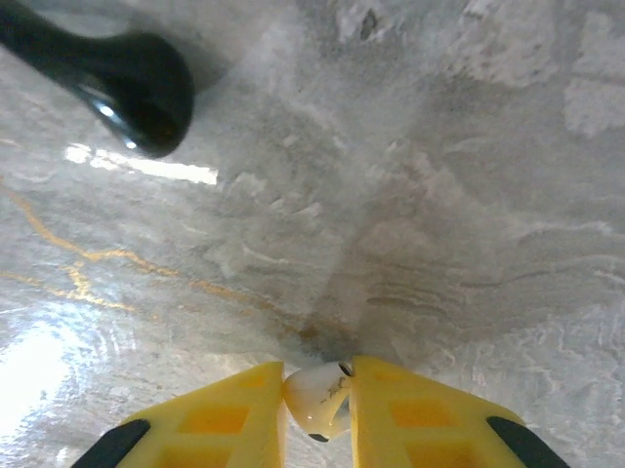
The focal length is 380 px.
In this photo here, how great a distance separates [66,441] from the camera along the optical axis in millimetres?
132

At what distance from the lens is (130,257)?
0.255 ft

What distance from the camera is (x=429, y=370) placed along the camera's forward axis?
0.09 meters

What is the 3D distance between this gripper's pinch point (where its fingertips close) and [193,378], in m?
0.04

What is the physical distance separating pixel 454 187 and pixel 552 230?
21 millimetres

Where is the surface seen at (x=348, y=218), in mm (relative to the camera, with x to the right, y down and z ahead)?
(6, -3, 69)

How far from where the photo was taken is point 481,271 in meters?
0.07

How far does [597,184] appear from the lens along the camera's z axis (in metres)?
0.06

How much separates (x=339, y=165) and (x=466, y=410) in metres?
0.05

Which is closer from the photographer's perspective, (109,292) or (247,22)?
(247,22)

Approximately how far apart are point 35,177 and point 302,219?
1.90 inches

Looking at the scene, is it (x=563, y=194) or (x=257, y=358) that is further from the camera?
(x=257, y=358)

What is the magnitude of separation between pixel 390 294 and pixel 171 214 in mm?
46

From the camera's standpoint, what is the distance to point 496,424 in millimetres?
60

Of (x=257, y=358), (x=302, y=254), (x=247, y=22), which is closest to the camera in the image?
(x=247, y=22)

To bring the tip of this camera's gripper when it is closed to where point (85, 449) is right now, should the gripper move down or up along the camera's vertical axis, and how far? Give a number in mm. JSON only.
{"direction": "down", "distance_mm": 42}

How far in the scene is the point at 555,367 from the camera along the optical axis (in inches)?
3.58

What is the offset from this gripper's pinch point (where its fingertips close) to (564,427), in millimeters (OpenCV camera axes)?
(70, 19, 13)

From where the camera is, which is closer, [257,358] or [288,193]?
[288,193]

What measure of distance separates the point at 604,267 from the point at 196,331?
0.09m

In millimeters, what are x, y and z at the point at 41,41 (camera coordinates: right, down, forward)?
(-31, -22, 43)

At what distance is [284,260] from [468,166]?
0.123ft

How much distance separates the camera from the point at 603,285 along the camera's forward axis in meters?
0.07

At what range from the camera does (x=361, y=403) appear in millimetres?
70

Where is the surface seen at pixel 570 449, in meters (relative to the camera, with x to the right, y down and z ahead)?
(0.078, 0.065, 0.114)

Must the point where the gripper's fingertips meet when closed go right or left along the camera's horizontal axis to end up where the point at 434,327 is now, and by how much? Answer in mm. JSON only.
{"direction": "right", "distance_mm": 26}

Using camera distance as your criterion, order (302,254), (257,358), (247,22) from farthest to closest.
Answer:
1. (257,358)
2. (302,254)
3. (247,22)
